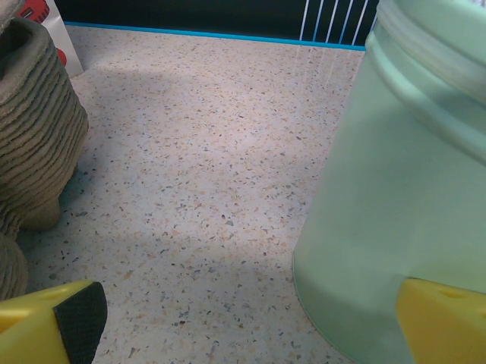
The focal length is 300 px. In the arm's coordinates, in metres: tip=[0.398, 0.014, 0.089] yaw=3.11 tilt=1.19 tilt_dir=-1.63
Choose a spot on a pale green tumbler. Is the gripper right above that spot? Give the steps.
Pale green tumbler: at (395, 197)
Spot straight below the gripper: (238, 354)
Offset right in the image ≈ 0.040 m
Offset up in the image ≈ 0.016 m
Image right, in the arm's axes = (cos(yaw), sin(yaw)) = (cos(3.11), sin(3.11)) = (-1.000, 0.032)
Image up, in the arm's axes = (-sin(yaw), cos(yaw)) = (-0.032, -1.000)
Move = offset right × image right + offset up × image up = 0.040 × (-1.000, 0.032) + 0.016 × (-0.032, -1.000) = (-0.041, -0.015) m
Target = tip + move = (0.398, 0.014) + (-0.041, -0.015) = (0.357, -0.001) m
Length of the move = √((-0.041)² + (-0.015)²) = 0.044 m
Lined up (within 0.02 m)? 0.044 ≥ 0.02, so no
